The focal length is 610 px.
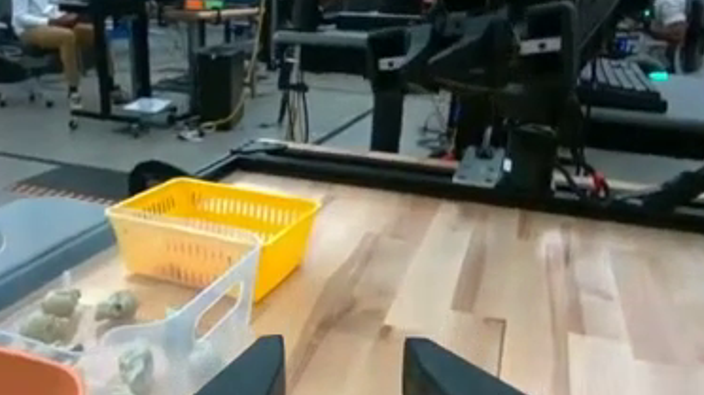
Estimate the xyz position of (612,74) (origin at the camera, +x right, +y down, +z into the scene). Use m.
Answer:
(0.453, -0.212, 1.150)

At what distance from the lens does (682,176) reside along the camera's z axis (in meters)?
0.694

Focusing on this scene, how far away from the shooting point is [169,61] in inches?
220.86

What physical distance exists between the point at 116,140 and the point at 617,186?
4.000m

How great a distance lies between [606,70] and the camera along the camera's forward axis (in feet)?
3.973

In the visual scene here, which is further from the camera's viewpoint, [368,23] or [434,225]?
[368,23]

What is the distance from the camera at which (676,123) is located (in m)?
0.976

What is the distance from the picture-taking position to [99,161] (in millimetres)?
3798

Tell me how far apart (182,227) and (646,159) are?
830mm

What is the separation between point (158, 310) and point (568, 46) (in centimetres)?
37.8

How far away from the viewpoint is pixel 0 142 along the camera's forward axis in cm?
410.2

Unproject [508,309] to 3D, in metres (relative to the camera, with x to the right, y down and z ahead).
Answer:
(0.123, 0.090, 0.496)

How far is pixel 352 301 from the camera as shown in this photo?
0.487m

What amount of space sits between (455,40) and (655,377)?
1.023 feet

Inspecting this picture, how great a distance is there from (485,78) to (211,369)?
327 mm

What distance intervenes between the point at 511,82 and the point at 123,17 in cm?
457.9

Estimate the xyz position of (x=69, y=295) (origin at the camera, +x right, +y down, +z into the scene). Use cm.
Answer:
(-20.4, 7.0, 41.9)

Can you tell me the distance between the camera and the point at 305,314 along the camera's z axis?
46.2 centimetres

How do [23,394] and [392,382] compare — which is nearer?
[23,394]

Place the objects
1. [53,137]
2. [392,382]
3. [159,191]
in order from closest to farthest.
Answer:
[392,382] → [159,191] → [53,137]

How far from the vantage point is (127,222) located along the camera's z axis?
0.471 metres

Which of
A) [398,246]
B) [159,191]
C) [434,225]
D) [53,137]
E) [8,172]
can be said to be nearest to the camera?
[159,191]

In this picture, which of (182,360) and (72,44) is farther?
(72,44)
